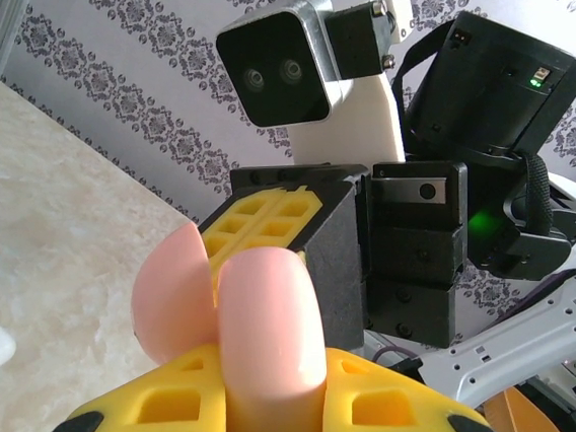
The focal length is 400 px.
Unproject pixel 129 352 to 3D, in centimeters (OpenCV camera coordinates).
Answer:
(-16.4, 14.1, 40.0)

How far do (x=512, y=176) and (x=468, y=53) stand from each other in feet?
0.251

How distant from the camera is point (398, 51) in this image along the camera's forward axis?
0.593 metres

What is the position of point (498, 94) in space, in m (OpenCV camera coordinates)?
(0.096, -0.055, 0.185)

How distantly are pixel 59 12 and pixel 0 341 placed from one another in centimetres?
55.4

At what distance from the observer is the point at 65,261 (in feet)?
1.419

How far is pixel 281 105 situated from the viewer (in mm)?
155

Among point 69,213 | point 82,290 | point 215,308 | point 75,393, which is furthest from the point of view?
point 69,213

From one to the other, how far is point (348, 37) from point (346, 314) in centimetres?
9.5

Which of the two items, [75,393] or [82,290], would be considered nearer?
[75,393]

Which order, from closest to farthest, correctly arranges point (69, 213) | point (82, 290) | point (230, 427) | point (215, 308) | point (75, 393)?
point (230, 427), point (215, 308), point (75, 393), point (82, 290), point (69, 213)

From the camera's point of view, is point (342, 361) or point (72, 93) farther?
point (72, 93)

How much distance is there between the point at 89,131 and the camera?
0.697m

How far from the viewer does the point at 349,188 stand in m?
0.134

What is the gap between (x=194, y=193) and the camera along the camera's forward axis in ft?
2.360

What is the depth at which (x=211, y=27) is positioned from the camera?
2.016 ft

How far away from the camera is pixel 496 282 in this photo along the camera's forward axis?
725 millimetres

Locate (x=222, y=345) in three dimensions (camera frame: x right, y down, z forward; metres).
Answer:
(-0.012, 0.024, 0.073)

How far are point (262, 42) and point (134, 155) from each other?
0.625 m

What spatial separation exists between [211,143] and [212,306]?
617 mm

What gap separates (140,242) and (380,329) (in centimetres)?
44.7

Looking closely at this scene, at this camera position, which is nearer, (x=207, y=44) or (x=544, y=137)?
(x=544, y=137)

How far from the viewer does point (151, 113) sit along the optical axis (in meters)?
0.674
